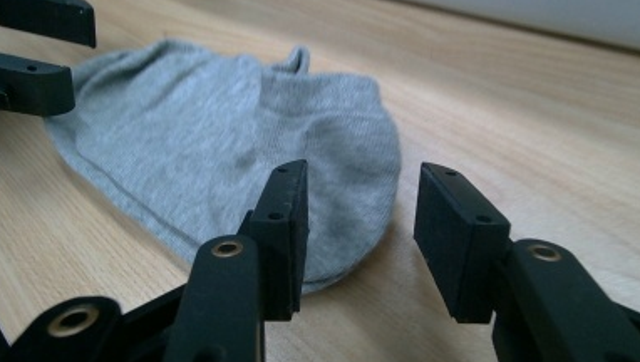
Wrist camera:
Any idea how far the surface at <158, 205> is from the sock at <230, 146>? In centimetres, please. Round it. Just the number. 3
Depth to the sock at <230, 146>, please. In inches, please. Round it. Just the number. 5
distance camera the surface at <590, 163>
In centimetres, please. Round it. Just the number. 12
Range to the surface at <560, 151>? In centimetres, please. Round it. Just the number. 12
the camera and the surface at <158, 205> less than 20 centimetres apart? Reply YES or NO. YES
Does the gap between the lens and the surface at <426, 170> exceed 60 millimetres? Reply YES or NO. YES
